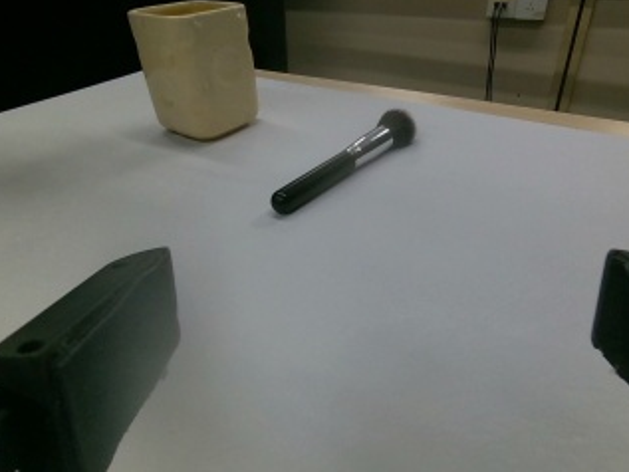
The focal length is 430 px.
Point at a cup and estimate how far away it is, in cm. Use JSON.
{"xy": [189, 32], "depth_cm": 34.7}
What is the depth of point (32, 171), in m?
0.37
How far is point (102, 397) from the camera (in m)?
0.06
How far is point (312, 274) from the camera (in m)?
0.24
